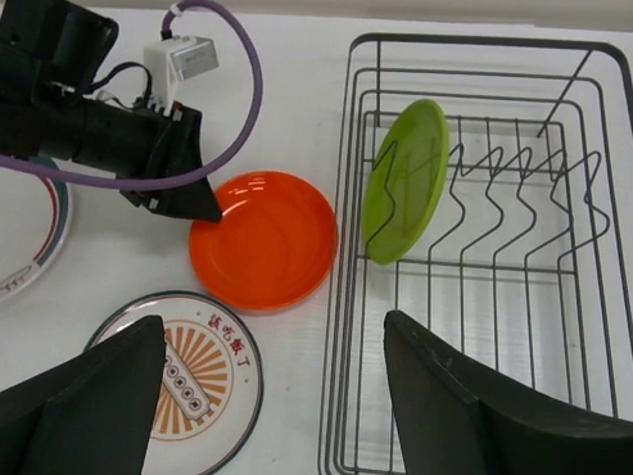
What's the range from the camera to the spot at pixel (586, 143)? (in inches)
It's 21.2 in away.
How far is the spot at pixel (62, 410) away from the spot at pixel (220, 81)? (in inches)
Best guess: 22.6 in.
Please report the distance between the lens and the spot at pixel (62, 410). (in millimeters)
It's about 81 mm away.
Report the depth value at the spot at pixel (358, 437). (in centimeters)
Roughly 44.8 cm from the viewpoint.
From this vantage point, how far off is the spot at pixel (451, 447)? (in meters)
Looks like 0.086 m.
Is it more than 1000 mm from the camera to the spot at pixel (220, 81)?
no
